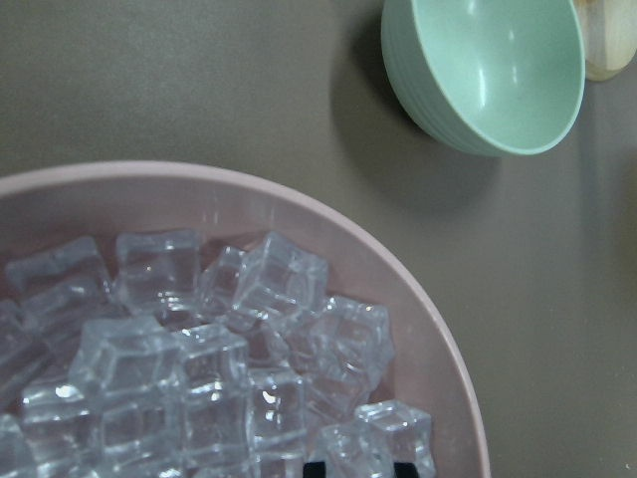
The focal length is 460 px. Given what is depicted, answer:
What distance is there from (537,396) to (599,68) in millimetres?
265

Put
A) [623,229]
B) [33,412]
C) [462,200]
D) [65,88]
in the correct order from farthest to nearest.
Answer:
1. [623,229]
2. [462,200]
3. [65,88]
4. [33,412]

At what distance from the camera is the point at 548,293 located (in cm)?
32.9

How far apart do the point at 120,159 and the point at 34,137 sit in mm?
32

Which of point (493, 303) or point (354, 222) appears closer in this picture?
point (354, 222)

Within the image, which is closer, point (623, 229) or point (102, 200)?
point (102, 200)

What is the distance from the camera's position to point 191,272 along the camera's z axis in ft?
0.539

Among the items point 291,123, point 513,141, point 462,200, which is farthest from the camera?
point 462,200

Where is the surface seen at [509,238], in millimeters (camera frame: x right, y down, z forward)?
(129, 1, 313)

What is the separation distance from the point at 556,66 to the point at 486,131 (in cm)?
5.9

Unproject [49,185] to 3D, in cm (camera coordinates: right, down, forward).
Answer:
(-8.8, -1.7, 14.9)

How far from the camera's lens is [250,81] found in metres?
0.228

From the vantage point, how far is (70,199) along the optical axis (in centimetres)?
15.0

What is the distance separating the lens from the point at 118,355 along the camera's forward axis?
0.471ft

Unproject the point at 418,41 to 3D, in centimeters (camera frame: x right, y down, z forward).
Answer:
(4.5, -8.9, 20.8)

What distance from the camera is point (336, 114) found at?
252 mm

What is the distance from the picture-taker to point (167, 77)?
20.8 cm

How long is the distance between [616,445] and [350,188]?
0.303 metres

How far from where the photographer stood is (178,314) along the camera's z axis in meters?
0.163

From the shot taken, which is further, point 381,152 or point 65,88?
point 381,152

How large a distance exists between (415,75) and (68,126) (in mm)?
156

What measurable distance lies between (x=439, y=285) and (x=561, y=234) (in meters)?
0.129

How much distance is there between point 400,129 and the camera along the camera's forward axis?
0.896 ft
